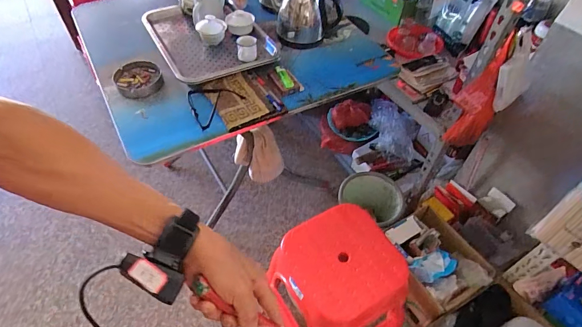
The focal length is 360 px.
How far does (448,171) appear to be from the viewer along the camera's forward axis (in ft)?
4.716

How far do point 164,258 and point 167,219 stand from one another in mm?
43

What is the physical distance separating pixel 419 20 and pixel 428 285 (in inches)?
38.16

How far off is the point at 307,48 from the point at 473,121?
50.4 cm

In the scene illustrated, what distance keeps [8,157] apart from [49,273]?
123.9 centimetres

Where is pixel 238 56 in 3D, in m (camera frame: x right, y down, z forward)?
(-0.137, -0.281, 0.949)

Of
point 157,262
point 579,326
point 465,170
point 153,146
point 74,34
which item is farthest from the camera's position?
point 74,34

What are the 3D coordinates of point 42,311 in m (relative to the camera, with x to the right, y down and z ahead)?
(-0.832, 0.498, 1.209)

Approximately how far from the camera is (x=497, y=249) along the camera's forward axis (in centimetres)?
114.4

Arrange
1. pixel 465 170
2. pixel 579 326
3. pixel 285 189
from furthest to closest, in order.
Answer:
1. pixel 285 189
2. pixel 465 170
3. pixel 579 326

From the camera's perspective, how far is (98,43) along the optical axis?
109.5 centimetres

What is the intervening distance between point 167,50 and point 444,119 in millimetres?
807

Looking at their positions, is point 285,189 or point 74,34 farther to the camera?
point 74,34

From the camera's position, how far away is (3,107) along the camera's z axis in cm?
33.1

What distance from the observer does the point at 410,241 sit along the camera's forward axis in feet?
3.618

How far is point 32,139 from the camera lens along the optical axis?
0.343 meters

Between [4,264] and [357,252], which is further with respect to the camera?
[4,264]

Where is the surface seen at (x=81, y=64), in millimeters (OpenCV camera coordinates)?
(-1336, -631, 2299)

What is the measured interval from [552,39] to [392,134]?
2.426ft

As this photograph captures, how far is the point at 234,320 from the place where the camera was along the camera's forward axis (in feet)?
1.380

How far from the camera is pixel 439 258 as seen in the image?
105.5cm

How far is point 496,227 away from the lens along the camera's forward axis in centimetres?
116.3

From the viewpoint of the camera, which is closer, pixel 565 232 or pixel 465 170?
pixel 565 232
